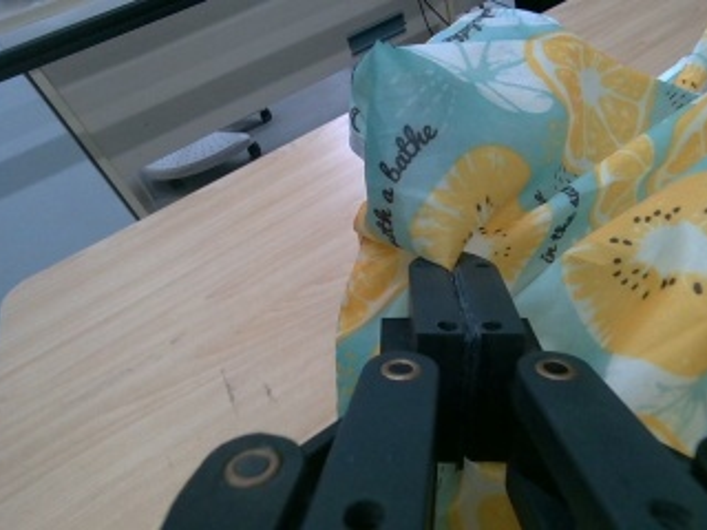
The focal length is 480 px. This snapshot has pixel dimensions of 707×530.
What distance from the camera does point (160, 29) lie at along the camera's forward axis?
1.24 m

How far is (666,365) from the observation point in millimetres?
91

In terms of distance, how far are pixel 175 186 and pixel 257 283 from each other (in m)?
1.69

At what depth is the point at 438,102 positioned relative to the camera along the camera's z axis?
0.352ft

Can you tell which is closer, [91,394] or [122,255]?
[91,394]

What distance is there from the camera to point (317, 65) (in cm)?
147.4

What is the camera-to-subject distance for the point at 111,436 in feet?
1.00

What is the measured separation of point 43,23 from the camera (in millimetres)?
1090

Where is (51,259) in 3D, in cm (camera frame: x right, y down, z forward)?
(-78.5, -1.4, 132.7)

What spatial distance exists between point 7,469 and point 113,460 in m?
0.08

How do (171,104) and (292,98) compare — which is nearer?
(171,104)

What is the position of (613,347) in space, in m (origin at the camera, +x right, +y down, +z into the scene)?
(0.057, 0.018, 0.101)

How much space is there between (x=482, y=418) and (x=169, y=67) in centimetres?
141.2

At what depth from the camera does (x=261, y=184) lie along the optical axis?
49.2 cm

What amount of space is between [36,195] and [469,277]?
1.41 metres

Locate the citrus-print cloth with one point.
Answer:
(639, 210)

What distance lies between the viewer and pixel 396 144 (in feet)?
0.35

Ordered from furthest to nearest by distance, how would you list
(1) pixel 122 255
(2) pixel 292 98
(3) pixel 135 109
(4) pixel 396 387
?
(2) pixel 292 98
(3) pixel 135 109
(1) pixel 122 255
(4) pixel 396 387
